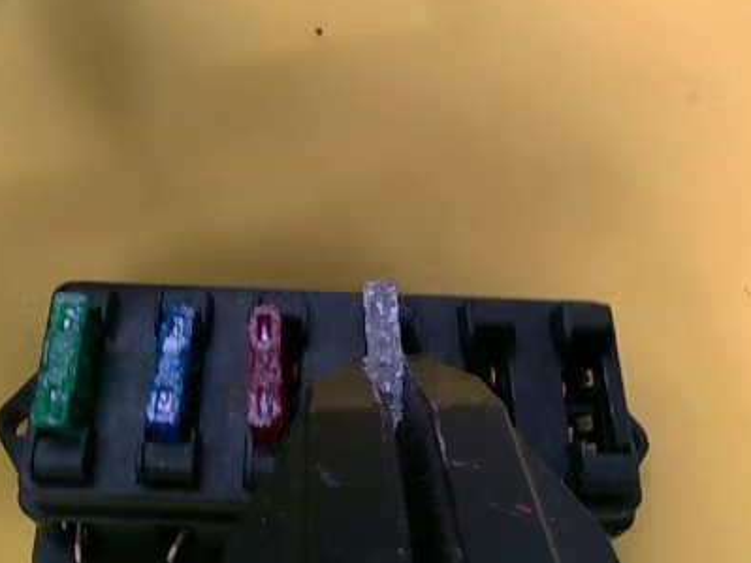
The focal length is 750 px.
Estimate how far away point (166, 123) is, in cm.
15.7
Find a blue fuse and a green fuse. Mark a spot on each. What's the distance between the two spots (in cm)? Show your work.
Blue fuse: pixel (166, 415), depth ≈ 10.8 cm
Green fuse: pixel (66, 383), depth ≈ 11.0 cm
Offset in the image plane ≈ 1.6 cm
Depth offset = 11.0 - 10.8 = 0.2 cm
Straight-line distance = sqrt(offset in the image plane^2 + depth offset^2) = sqrt(1.6^2 + 0.2^2) = 1.6 cm
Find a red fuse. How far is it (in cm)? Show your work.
Position in the image: (271, 369)
Opposite edges: (269, 445), (272, 306)
Apparent span = sqrt((272 - 269)^2 + (445 - 306)^2) = 139 px
Real span ≈ 2.1 cm
Depth = focal length * real span / apparent span = 750 * 2.1 / 139 = 11.3 cm
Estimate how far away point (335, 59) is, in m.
0.168
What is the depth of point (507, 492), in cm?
6.7
